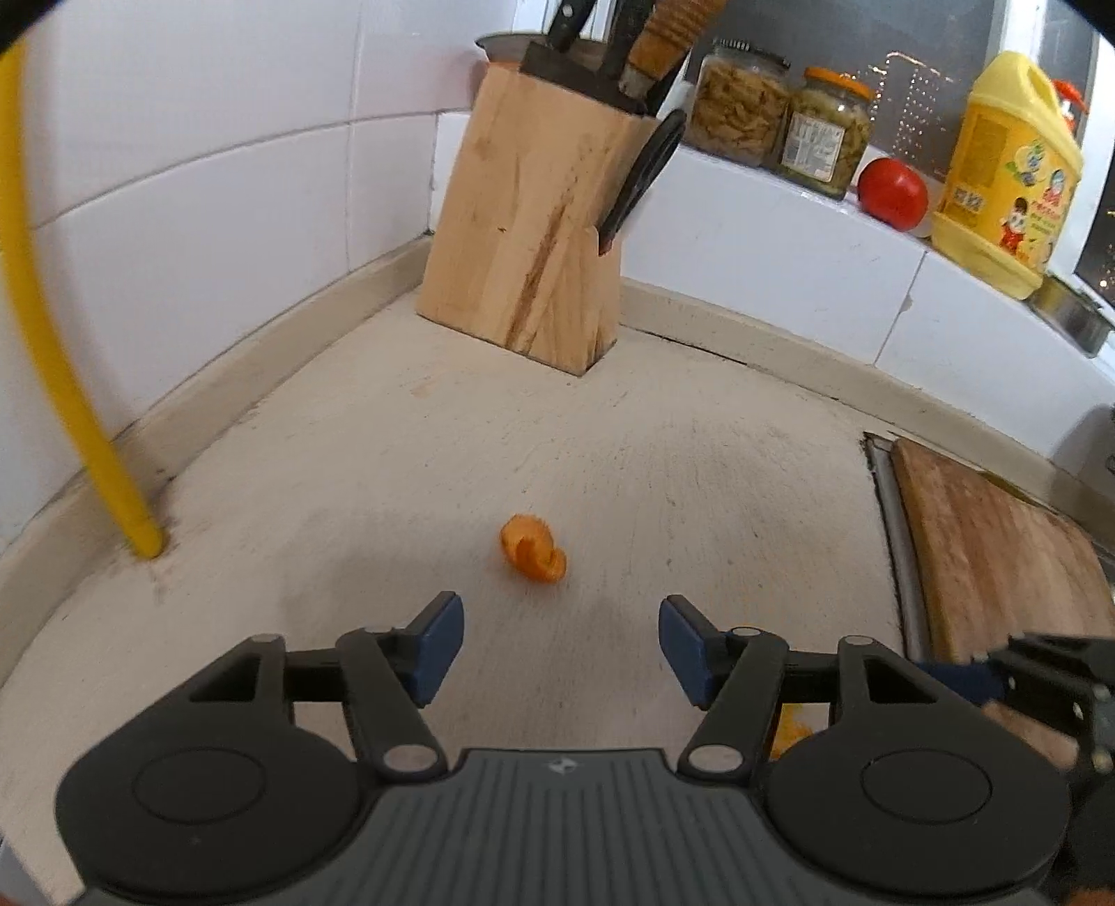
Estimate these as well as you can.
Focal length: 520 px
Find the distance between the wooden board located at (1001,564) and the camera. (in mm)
Maybe 267 mm.

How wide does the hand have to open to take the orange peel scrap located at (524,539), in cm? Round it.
Just about 2 cm.

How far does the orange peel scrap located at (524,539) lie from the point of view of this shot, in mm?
It's 240 mm away.

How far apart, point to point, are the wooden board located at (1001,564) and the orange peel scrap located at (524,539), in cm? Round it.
Around 34 cm, point to point.

